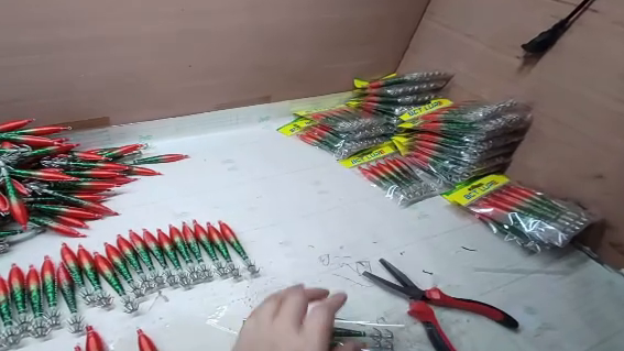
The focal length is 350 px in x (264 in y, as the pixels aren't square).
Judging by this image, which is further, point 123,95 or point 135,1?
point 123,95

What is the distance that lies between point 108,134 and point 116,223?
184 millimetres

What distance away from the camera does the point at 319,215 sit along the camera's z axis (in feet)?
1.522

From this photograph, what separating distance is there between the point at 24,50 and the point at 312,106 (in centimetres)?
41.7

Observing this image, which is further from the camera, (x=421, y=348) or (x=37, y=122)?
(x=37, y=122)

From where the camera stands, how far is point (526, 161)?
0.516 meters

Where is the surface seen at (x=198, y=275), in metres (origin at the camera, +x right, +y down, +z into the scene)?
(-0.125, 0.145, 0.357)

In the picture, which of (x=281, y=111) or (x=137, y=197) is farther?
(x=281, y=111)

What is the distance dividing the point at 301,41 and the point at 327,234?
1.135ft

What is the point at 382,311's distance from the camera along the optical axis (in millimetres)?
372

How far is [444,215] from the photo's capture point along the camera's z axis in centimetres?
50.6

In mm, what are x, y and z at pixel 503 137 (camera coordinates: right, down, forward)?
(247, -63, 494)

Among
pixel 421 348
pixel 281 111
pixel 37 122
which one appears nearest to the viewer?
pixel 421 348

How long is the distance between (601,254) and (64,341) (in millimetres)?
632

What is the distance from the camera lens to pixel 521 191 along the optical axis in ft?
1.632

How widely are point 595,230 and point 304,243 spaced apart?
1.214 feet

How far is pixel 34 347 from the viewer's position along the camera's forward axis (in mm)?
276

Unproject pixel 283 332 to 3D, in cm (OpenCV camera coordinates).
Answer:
(-2.0, 14.3, 22.8)

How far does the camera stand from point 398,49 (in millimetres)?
610

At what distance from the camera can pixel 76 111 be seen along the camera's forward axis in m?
0.421

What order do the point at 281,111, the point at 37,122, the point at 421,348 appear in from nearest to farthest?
the point at 421,348 → the point at 37,122 → the point at 281,111

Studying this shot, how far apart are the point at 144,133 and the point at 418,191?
429 millimetres

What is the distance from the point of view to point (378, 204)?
1.631 feet
